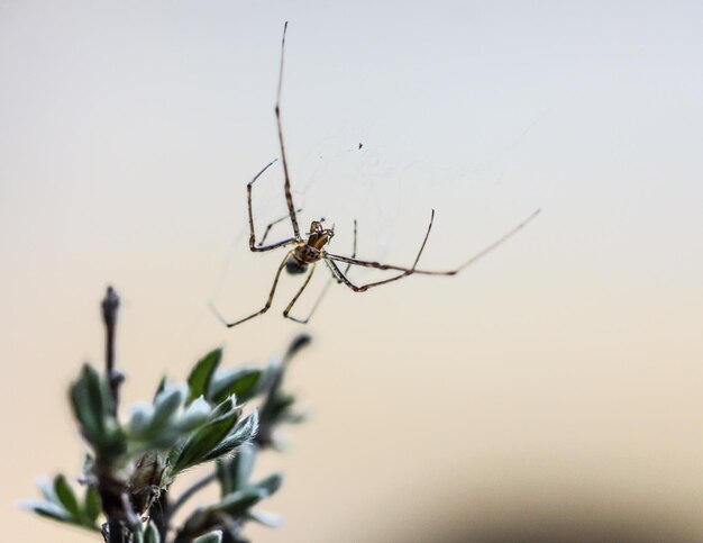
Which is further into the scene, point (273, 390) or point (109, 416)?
Point (273, 390).

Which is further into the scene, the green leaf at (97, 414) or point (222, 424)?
Point (222, 424).

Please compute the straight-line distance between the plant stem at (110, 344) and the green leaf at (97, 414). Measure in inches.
0.3 inches.

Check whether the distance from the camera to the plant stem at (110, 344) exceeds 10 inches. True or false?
False.

